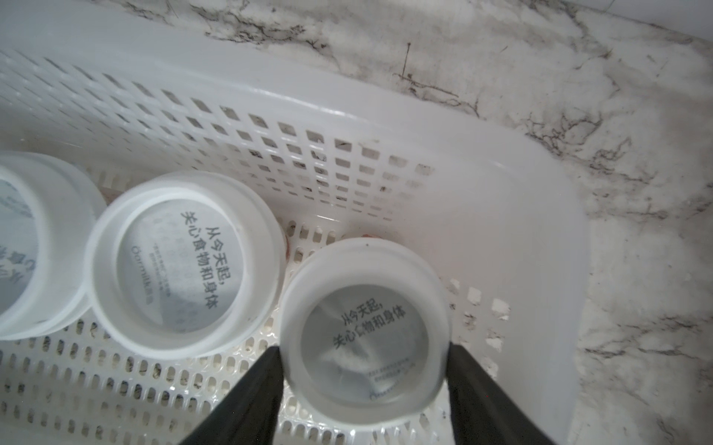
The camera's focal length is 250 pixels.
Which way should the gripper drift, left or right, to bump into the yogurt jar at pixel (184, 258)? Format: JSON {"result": "left"}
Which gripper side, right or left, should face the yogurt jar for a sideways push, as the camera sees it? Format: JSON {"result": "left"}
